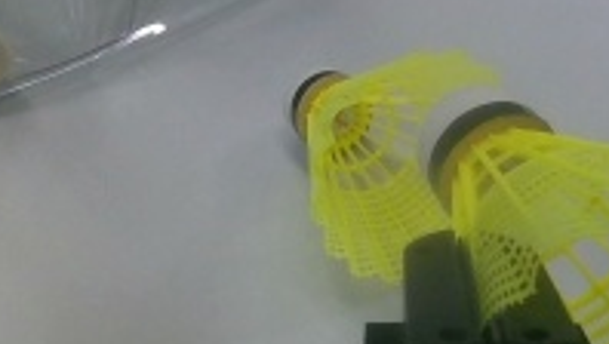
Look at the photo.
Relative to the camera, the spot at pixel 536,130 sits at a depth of 12cm.
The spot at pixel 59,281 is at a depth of 22cm.
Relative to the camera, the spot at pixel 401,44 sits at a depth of 27cm.
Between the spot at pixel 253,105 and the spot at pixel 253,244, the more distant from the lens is the spot at pixel 253,105.
